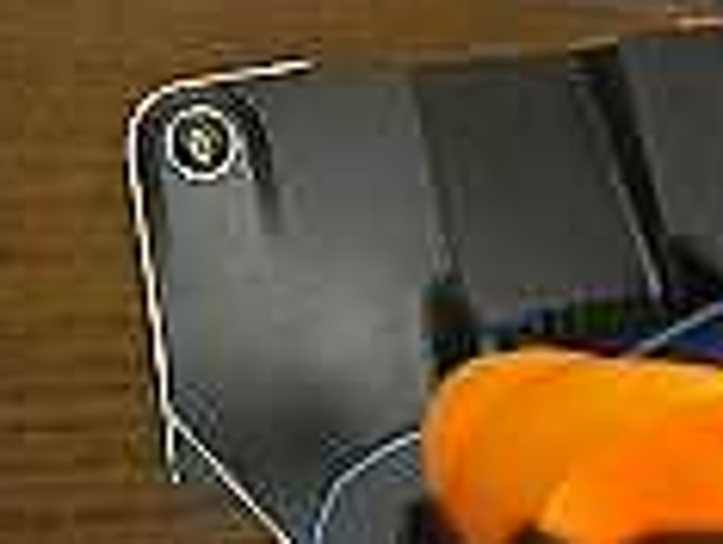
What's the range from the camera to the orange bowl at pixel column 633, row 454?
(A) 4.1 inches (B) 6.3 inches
B

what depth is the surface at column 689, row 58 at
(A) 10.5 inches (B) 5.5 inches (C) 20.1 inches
C

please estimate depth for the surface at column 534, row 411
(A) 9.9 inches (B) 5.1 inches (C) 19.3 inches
B

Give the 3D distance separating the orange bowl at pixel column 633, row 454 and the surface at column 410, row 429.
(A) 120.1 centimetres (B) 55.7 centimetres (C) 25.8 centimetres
C

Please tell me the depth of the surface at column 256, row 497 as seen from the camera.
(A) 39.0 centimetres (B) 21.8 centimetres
A

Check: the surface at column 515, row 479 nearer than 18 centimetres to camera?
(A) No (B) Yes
B

